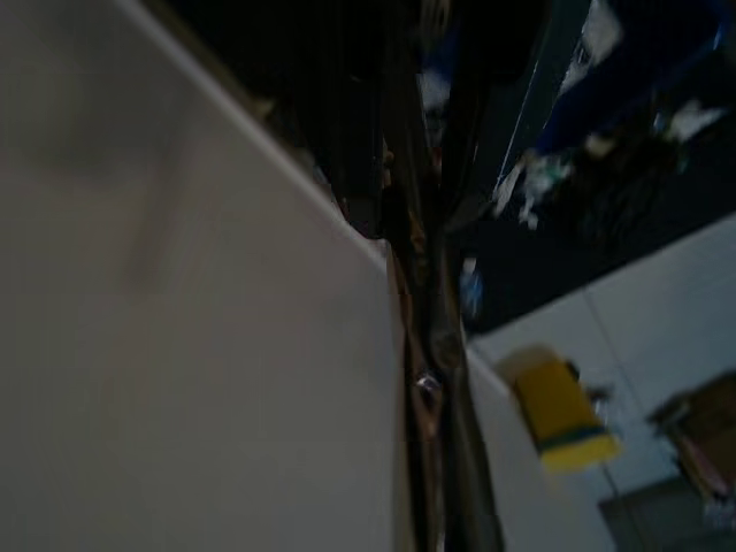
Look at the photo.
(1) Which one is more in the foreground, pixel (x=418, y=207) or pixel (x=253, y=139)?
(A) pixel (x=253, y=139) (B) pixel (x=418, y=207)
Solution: B
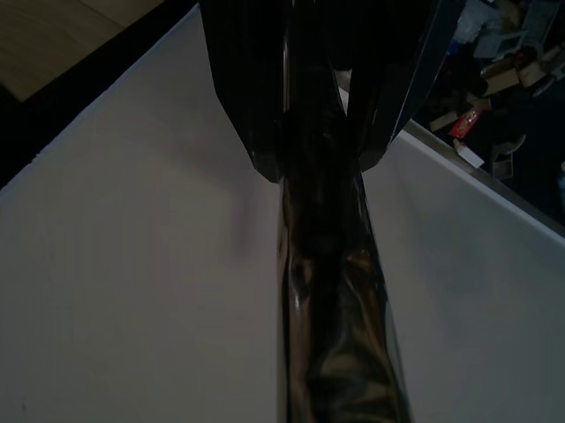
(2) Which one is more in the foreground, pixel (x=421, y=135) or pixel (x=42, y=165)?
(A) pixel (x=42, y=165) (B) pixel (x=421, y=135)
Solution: A
